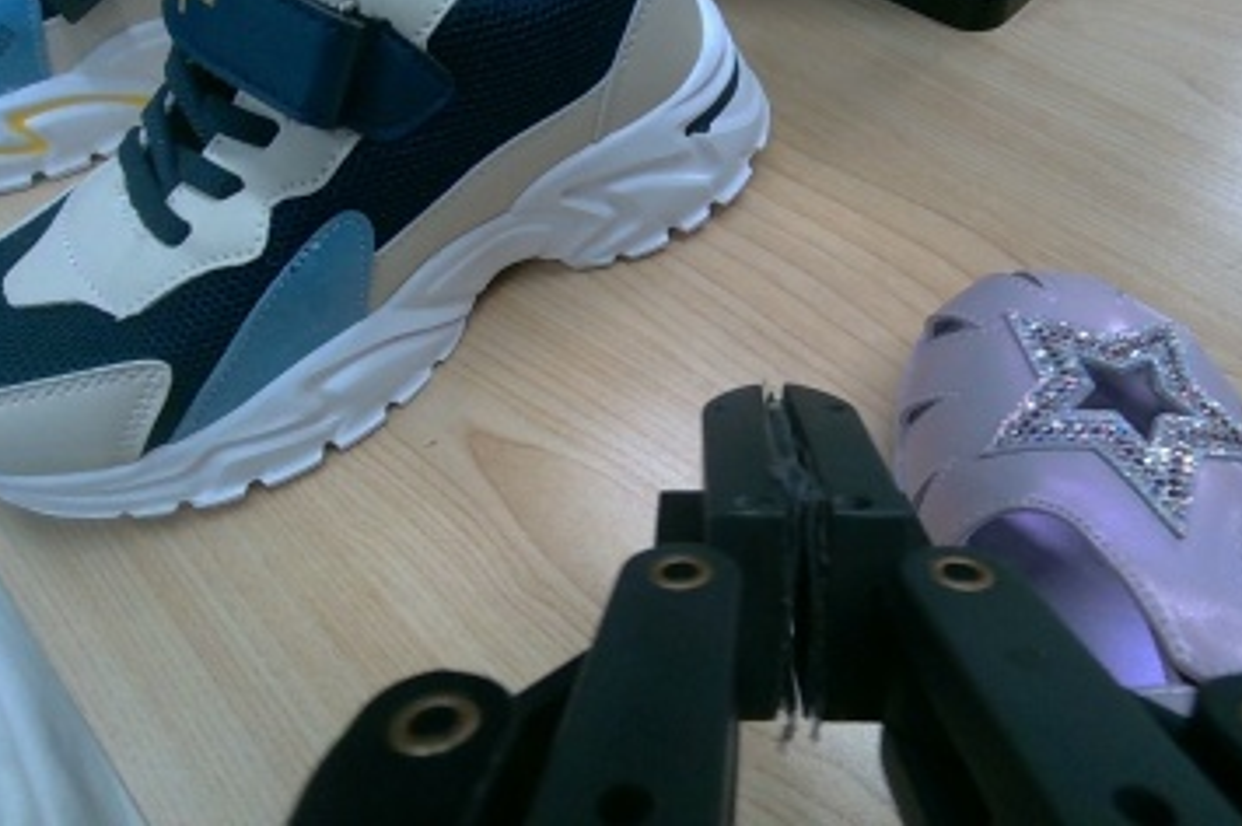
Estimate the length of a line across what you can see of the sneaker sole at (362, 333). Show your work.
True size: about 20.3 cm
Opposite edges: (83, 517), (753, 77)
Size in pixels = sqrt((753 - 83)^2 + (517 - 77)^2) = 802 px
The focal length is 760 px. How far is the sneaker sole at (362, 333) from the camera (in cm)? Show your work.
Distance from the camera = focal length * true size / size in pixels = 760 * 20.3 / 802 = 19.2 cm
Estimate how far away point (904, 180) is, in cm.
22.9
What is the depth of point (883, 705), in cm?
7.5
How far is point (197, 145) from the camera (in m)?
0.160
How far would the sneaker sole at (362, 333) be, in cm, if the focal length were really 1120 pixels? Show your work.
Distance from the camera = focal length * true size / size in pixels = 1120 * 20.3 / 802 = 28.3 cm
